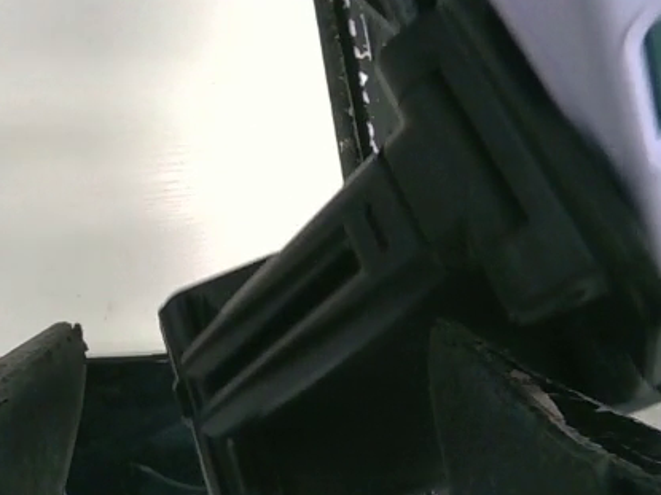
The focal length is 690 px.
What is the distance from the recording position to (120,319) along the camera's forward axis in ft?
1.170

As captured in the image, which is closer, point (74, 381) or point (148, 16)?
point (74, 381)

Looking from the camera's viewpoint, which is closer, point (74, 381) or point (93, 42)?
point (74, 381)

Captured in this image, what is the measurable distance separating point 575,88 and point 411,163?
0.083ft

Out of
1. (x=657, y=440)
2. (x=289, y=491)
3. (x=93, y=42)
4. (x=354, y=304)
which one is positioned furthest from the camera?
(x=93, y=42)

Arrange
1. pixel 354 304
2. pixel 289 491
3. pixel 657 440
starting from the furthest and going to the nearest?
pixel 289 491, pixel 354 304, pixel 657 440

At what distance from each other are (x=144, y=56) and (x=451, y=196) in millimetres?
327

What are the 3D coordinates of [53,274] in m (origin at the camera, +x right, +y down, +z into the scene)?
(-0.146, 0.014, 0.349)

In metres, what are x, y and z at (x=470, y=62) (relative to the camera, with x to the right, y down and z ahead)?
(0.020, -0.027, 0.101)

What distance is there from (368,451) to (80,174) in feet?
0.888

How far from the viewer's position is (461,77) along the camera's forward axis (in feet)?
0.337

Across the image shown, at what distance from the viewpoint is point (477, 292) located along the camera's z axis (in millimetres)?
112

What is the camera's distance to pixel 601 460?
0.079 m

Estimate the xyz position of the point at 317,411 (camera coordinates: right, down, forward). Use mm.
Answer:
(-3, 35, 145)

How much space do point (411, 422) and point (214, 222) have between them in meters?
0.250

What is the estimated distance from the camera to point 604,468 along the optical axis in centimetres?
7.7

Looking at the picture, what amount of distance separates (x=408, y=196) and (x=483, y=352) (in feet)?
0.108

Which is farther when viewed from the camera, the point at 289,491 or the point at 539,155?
the point at 289,491

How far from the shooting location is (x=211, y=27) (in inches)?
15.91

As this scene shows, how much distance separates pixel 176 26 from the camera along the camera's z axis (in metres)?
0.397

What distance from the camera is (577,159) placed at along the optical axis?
94mm

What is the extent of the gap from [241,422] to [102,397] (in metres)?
0.224

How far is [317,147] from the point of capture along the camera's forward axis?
0.413 m
